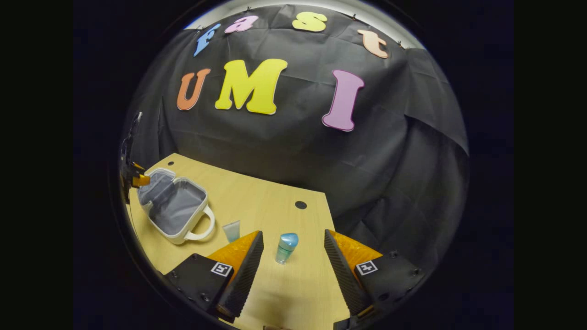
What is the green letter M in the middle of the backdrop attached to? The M is yellow, on black fabric.
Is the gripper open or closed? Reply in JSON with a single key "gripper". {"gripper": "open"}
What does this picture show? A fisheye view shows an open gripper over a light wooden table with a small open case and a bottle on it, in front of a black cloth with colorful letters.
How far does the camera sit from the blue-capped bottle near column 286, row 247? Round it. 0.28 meters.
